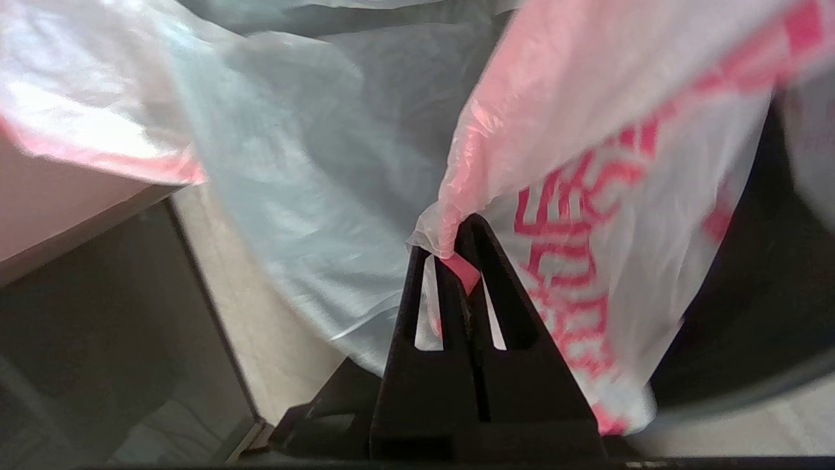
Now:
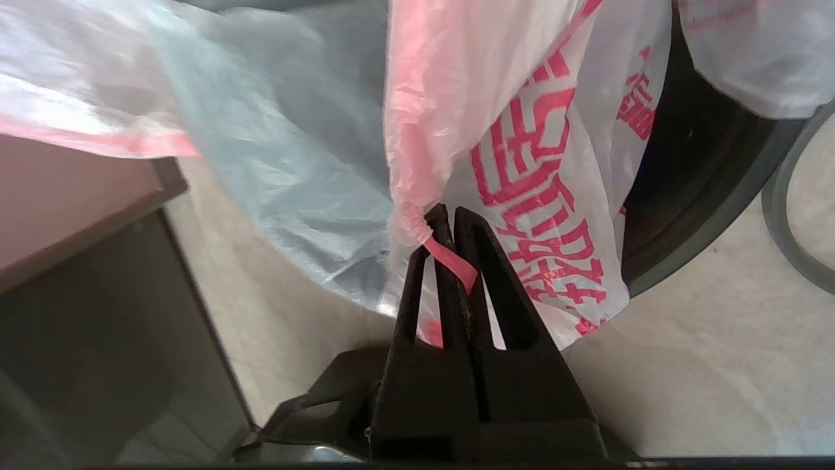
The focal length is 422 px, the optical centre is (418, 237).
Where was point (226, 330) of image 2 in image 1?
[232, 322]
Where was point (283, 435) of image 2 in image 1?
[293, 446]
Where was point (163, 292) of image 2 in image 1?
[170, 282]
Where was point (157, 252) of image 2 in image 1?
[164, 241]
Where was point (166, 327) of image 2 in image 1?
[172, 316]
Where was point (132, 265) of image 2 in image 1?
[139, 254]
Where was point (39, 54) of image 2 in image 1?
[39, 40]
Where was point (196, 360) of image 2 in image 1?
[202, 349]
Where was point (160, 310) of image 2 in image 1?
[167, 299]
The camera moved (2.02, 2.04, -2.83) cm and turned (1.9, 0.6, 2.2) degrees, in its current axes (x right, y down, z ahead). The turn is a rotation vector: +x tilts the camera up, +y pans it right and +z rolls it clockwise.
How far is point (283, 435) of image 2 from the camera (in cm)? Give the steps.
Match in image 1: (293, 446)
Lens distortion: small
Corrected for the turn = (293, 446) rotated by (-1.9, -0.6, -2.2) degrees = (295, 469)
Shift in y = 469 − 435 = 34 px
Pixels from centre = 469 − 237 = 232 px
Depth = (focal length × move down − pixels from centre × move ahead) ÷ shift = (422 × 2.04 − 232 × (-2.83)) ÷ 34 = (860.88 − (-656.56)) ÷ 34 = 1517.44 ÷ 34 = 44.6 cm
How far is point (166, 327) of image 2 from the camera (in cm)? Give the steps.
Match in image 1: (172, 316)
Lens distortion: small
Corrected for the turn = (172, 316) rotated by (-1.9, -0.6, -2.2) degrees = (168, 341)
Shift in y = 341 − 327 = 14 px
Pixels from centre = 341 − 237 = 104 px
Depth = (focal length × move down − pixels from centre × move ahead) ÷ shift = (422 × 2.04 − 104 × (-2.83)) ÷ 14 = (860.88 − (-294.32)) ÷ 14 = 1155.2 ÷ 14 = 82.5 cm
